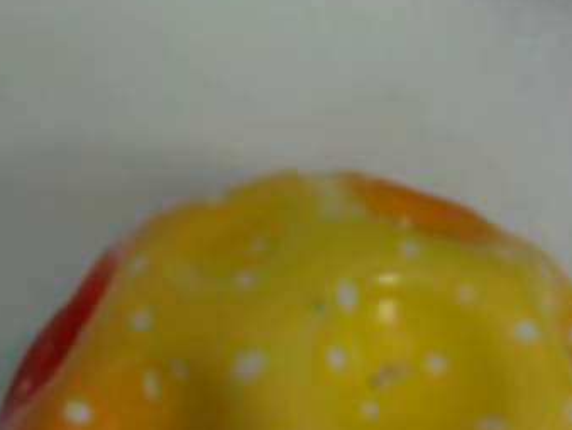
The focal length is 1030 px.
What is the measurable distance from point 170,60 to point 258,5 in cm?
1.5

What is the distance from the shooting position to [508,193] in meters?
0.15

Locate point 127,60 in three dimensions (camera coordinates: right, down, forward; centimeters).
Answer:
(-2.3, -2.3, 15.0)

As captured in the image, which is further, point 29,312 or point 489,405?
point 29,312

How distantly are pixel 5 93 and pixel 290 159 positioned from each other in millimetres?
43

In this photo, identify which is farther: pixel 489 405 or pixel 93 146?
pixel 93 146

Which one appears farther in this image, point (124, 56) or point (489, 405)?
point (124, 56)

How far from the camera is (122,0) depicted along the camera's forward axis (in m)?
0.15

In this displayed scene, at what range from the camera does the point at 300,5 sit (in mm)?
150

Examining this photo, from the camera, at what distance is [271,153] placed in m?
0.15

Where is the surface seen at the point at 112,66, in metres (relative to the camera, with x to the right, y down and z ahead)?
(-0.025, -0.022, 0.150)

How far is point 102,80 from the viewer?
151mm

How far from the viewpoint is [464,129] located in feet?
0.49

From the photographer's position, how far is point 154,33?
0.493 ft

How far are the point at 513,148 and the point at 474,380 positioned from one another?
71 millimetres

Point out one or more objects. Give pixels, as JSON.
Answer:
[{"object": "ball", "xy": [332, 400]}]

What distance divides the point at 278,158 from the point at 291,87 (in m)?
0.01

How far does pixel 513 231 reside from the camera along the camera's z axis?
0.15 meters
